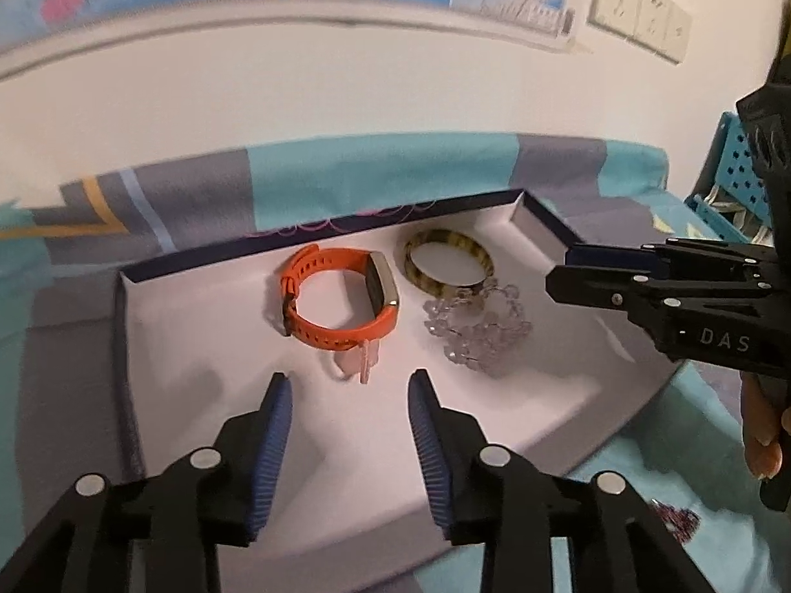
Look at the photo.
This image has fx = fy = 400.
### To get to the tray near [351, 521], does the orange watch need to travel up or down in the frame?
Down

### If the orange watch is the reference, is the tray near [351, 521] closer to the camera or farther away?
Closer

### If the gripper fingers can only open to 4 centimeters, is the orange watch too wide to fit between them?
Yes

